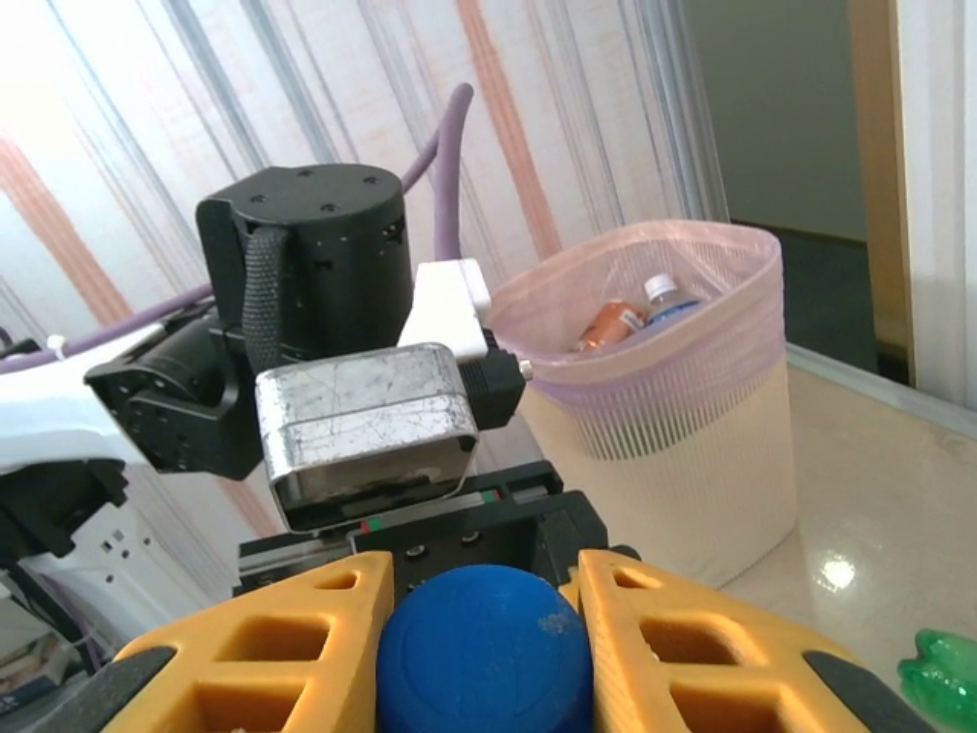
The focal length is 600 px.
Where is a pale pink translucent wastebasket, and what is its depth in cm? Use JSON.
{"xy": [666, 423], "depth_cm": 47.9}
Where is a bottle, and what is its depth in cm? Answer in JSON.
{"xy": [619, 319], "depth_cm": 64.5}
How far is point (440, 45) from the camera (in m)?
0.707
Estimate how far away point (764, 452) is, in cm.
54.1
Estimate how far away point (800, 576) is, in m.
0.565
